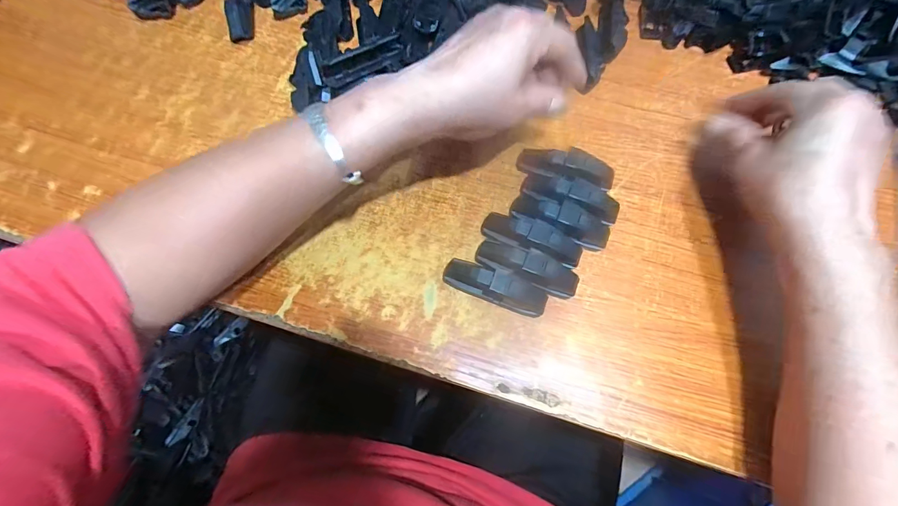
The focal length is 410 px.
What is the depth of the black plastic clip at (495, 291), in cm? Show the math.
Edge pixels: (446, 266), (545, 305)
Actual size ≈ 7.7 cm
Size in pixels = sqrt((545 - 446)^2 + (305 - 266)^2) = 106 px
Distance from the camera = focal length * actual size / size in pixels = 410 * 7.7 / 106 = 29.8 cm
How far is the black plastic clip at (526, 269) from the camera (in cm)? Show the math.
Edge pixels: (479, 244), (577, 287)
Actual size ≈ 7.7 cm
Size in pixels = sqrt((577 - 479)^2 + (287 - 244)^2) = 107 px
Distance from the camera = focal length * actual size / size in pixels = 410 * 7.7 / 107 = 29.5 cm
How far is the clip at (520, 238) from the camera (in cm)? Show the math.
Edge pixels: (484, 219), (582, 253)
Actual size ≈ 7.7 cm
Size in pixels = sqrt((582 - 484)^2 + (253 - 219)^2) = 104 px
Distance from the camera = focal length * actual size / size in pixels = 410 * 7.7 / 104 = 30.4 cm
